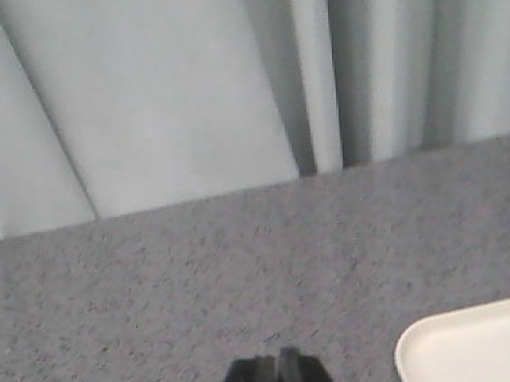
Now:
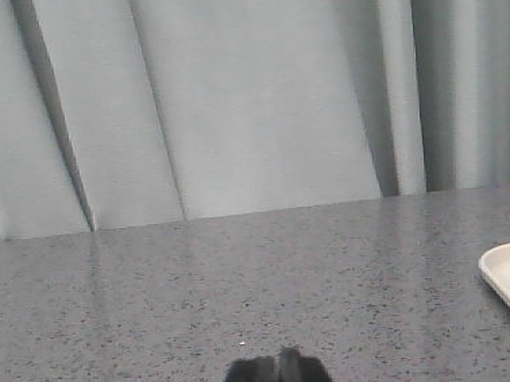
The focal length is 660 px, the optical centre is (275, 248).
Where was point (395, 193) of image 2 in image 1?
[312, 170]
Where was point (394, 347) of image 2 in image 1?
out of view
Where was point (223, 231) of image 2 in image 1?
[140, 246]
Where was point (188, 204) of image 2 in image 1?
[97, 202]
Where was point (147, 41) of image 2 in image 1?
[22, 41]
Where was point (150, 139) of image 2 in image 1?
[45, 148]
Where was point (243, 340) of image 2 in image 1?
out of view
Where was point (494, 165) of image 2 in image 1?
[410, 130]
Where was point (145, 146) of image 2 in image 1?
[40, 155]
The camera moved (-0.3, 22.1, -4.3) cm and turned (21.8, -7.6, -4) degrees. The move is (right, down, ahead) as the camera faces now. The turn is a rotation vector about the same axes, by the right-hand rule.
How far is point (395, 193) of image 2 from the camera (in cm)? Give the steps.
In image 1: (312, 170)
Lens distortion: small
Without the rotation = (312, 170) rotated by (-21.8, 7.6, 4) degrees = (401, 433)
Disparity in y = 433 - 193 = 240 px
Pixels from centre = 433 - 248 = 185 px
Depth = (focal length · move down - pixels from centre · move ahead) / disparity = (660 · 22.1 - 185 · (-4.3)) / 240 = (14586 - (-795.5)) / 240 = 15381.5 / 240 = 64.1 cm
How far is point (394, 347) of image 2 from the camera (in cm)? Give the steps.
In image 1: out of view, so can't triangulate
Depth by eye ≈ 34.8 cm
